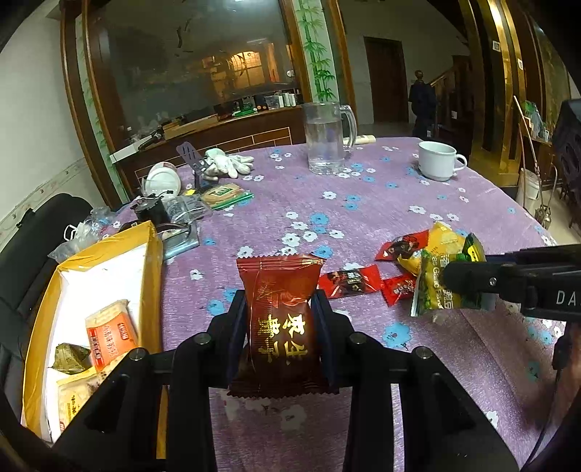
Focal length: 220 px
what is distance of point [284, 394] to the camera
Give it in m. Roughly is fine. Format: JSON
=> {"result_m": 0.08}
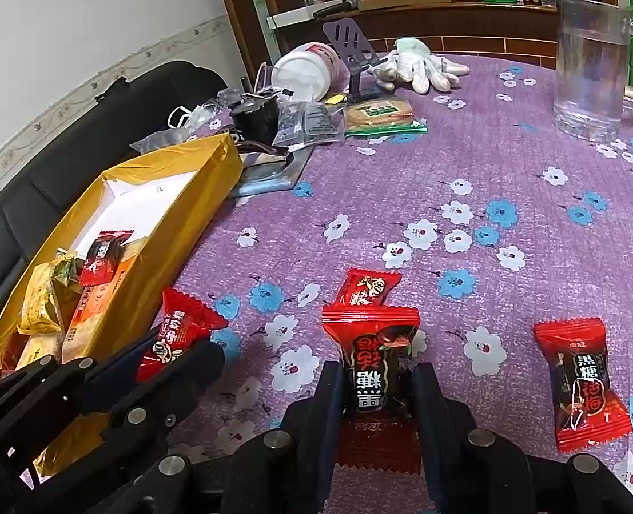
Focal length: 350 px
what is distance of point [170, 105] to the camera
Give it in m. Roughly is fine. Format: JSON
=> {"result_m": 1.23}
